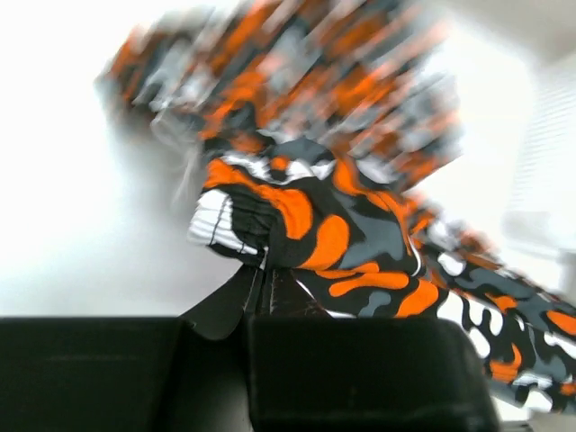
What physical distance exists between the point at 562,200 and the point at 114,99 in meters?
0.67

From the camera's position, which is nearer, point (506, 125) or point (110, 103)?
point (110, 103)

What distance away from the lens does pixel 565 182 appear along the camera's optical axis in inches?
21.54

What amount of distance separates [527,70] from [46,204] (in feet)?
2.57

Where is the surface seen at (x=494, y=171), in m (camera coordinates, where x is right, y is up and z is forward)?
(0.378, 0.085, 0.620)

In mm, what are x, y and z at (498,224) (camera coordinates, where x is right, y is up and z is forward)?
(393, -9, 634)

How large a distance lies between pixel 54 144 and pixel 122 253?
14.4 cm

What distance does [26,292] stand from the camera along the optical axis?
397 mm

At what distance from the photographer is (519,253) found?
0.66 m

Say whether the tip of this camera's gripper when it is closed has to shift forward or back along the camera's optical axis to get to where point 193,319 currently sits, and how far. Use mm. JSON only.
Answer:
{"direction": "back", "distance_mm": 71}

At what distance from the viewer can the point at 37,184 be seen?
39.2cm

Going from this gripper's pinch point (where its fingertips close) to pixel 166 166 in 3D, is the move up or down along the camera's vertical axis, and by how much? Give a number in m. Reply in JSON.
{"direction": "up", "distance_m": 0.082}

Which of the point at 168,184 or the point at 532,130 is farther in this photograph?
the point at 532,130

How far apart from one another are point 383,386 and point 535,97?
2.568ft

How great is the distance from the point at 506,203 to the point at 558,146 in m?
0.12

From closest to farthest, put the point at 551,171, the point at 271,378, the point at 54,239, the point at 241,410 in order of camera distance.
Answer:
the point at 271,378, the point at 241,410, the point at 54,239, the point at 551,171

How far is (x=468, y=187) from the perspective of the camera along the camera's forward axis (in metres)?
0.60

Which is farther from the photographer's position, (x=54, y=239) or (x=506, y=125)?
(x=506, y=125)

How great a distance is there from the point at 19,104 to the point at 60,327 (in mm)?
455

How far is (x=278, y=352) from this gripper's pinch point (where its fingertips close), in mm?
118

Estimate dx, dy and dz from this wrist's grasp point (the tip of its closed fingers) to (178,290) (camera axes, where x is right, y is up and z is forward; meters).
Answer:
(-0.127, -0.074, 0.305)

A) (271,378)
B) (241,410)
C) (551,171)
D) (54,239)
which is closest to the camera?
(271,378)

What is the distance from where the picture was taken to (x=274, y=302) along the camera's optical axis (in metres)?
0.09

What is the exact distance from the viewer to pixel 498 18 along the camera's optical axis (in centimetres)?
56.8

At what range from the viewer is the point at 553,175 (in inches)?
22.15

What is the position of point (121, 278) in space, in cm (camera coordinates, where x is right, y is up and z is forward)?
(-19.5, -7.2, 43.0)

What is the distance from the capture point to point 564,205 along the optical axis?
0.55m
